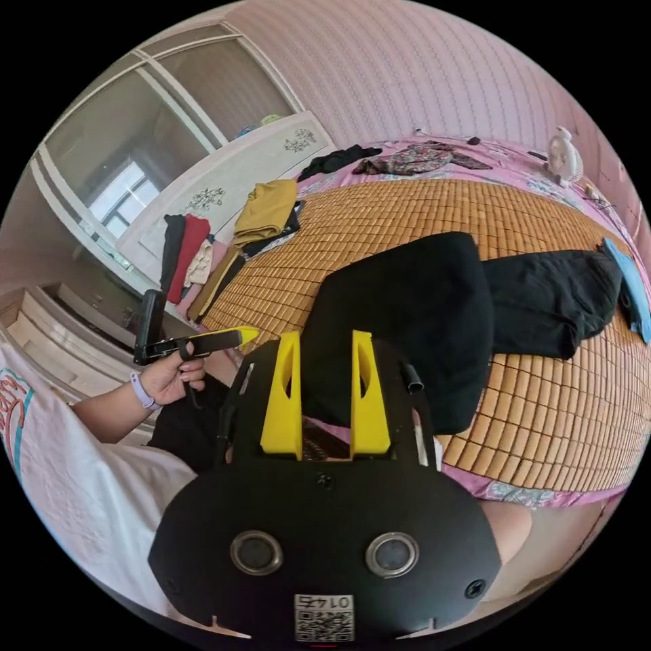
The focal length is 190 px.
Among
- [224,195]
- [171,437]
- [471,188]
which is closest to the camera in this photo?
[171,437]

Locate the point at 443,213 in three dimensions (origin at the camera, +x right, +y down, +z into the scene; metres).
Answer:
(0.294, -0.298, 0.370)

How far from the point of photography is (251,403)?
0.072 m

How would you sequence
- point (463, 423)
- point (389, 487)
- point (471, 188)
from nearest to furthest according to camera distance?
point (389, 487), point (463, 423), point (471, 188)

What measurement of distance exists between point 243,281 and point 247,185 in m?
0.777

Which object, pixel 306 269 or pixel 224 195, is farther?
pixel 224 195

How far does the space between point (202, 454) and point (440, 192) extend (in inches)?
33.53

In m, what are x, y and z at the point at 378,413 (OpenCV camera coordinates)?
(0.020, 0.031, 0.068)

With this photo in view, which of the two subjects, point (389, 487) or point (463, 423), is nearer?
point (389, 487)

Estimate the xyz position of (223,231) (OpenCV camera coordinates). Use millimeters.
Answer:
(-573, -555, 880)

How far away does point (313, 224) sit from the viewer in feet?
1.904

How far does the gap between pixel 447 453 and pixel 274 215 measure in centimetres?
70.6

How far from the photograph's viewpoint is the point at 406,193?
47.7 centimetres

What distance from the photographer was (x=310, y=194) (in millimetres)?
781

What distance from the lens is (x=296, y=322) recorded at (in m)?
0.396

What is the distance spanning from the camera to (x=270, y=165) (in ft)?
3.012

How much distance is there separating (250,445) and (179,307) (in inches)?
28.75

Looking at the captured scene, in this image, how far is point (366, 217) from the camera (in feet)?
1.567

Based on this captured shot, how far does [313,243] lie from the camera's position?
516 millimetres

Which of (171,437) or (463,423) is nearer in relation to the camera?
(463,423)

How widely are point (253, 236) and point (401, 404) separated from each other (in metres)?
0.670

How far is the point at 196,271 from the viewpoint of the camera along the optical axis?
54.9 centimetres

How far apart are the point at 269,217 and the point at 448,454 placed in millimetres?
713
